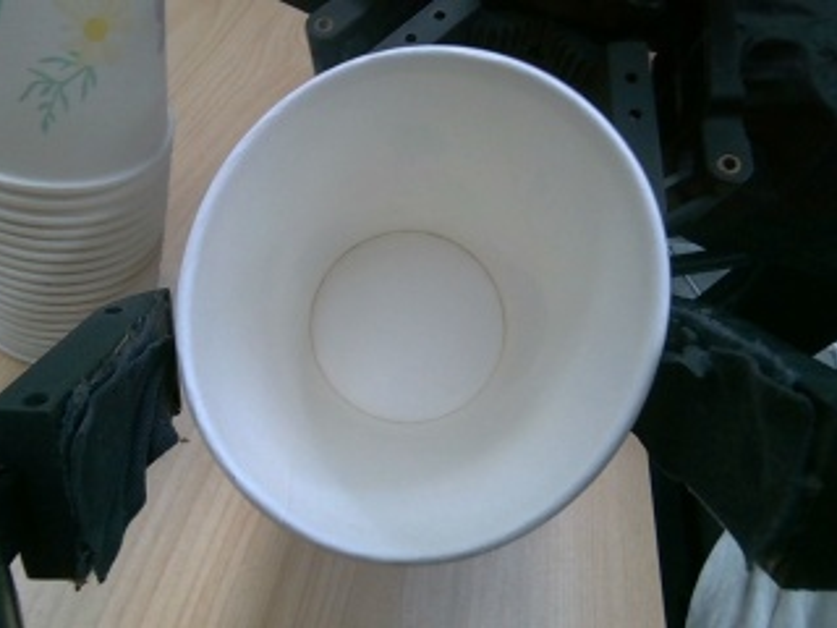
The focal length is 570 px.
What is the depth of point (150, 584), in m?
0.189
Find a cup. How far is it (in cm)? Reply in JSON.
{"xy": [406, 325], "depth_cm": 12.8}
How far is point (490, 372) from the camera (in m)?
0.125
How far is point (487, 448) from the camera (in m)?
0.106
